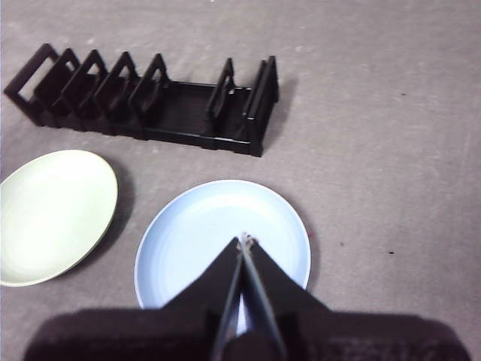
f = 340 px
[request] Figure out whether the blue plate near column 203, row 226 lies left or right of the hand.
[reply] left
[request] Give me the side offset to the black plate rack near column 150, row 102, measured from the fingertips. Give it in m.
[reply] left 0.149 m
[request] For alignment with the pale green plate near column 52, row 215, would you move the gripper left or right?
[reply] left
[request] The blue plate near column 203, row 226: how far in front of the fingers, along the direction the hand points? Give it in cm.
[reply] approx. 26.6 cm
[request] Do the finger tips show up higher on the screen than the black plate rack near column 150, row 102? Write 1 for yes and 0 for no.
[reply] 0
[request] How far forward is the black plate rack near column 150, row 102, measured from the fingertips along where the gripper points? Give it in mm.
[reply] approx. 424 mm
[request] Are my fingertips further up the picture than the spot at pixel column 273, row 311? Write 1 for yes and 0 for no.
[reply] 1
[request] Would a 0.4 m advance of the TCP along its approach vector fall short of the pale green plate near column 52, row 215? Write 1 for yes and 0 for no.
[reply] 0
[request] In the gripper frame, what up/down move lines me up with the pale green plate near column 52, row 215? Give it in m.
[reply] down 0.147 m
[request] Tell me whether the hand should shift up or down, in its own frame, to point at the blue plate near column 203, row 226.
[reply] down
